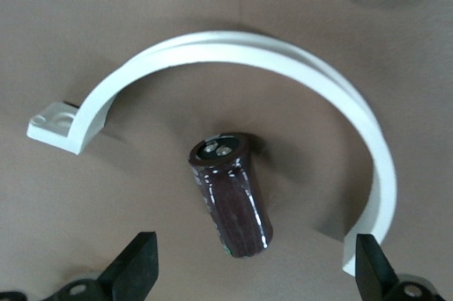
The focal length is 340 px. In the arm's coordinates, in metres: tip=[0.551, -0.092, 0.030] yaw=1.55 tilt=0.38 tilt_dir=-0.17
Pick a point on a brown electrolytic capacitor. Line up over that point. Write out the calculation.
Brown electrolytic capacitor: pixel (230, 195)
Where the gripper would land: (259, 230)
Gap right in the picture ≈ -0.013 m
Gap up in the picture ≈ 0.025 m
Picture right, in the arm's axes = (cos(yaw), sin(yaw)) = (cos(1.55), sin(1.55)) = (0.021, 1.000)
Picture up, in the arm's axes = (-sin(yaw), cos(yaw)) = (-1.000, 0.021)
Move = gap right × picture right + gap up × picture up = -0.013 × (0.021, 1.000) + 0.025 × (-1.000, 0.021) = (-0.025, -0.012) m
Target = tip + move = (0.551, -0.092) + (-0.025, -0.012) = (0.526, -0.104) m
Distance to move = √((-0.025)² + (-0.012)²) = 0.028 m
Lined up before the move (within 0.02 m)? 0.028 ≥ 0.02, so no
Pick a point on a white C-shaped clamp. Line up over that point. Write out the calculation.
White C-shaped clamp: pixel (256, 54)
Where the gripper would land: (259, 230)
Gap right in the picture ≈ 0.003 m
Gap up in the picture ≈ 0.093 m
Picture right, in the arm's axes = (cos(yaw), sin(yaw)) = (cos(1.55), sin(1.55)) = (0.021, 1.000)
Picture up, in the arm's axes = (-sin(yaw), cos(yaw)) = (-1.000, 0.021)
Move = gap right × picture right + gap up × picture up = 0.003 × (0.021, 1.000) + 0.093 × (-1.000, 0.021) = (-0.093, 0.005) m
Target = tip + move = (0.551, -0.092) + (-0.093, 0.005) = (0.458, -0.087) m
Distance to move = √((-0.093)² + 0.005²) = 0.093 m
Lined up before the move (within 0.02 m)? 0.093 ≥ 0.02, so no
